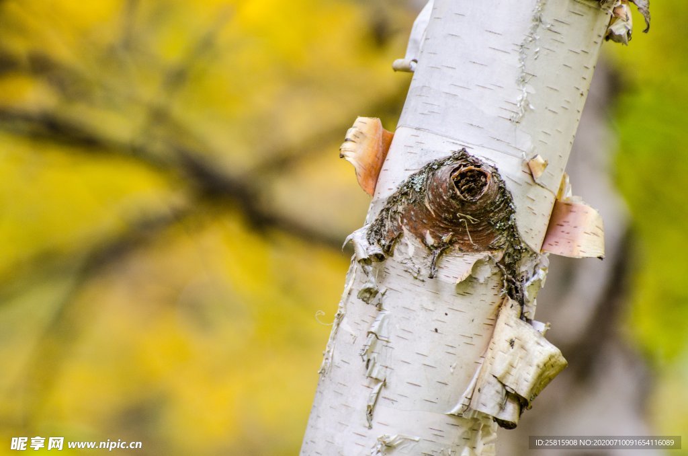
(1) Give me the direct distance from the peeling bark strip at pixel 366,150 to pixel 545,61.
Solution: 9.4cm.
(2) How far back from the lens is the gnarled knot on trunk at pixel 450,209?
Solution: 35.1cm.
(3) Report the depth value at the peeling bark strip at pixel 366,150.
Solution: 39.1cm.
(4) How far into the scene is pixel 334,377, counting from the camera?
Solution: 37.5cm.
